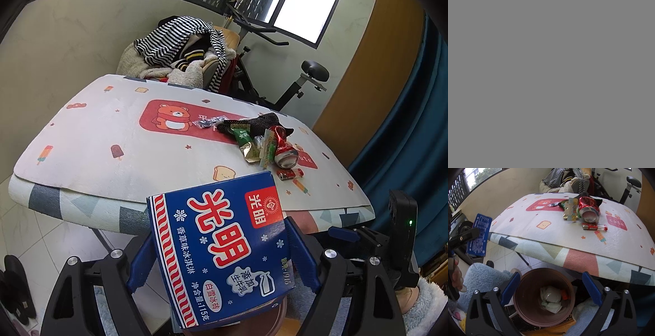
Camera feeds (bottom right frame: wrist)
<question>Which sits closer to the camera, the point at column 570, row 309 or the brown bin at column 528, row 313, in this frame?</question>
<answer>point at column 570, row 309</answer>
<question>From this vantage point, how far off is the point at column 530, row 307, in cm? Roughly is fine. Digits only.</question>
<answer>36</answer>
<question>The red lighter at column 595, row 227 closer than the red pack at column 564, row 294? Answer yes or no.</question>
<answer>Yes.</answer>
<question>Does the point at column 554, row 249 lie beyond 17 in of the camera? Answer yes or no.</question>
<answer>No.</answer>
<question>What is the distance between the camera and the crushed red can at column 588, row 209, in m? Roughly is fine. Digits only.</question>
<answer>0.18</answer>
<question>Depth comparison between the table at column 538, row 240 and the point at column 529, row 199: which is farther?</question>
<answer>point at column 529, row 199</answer>
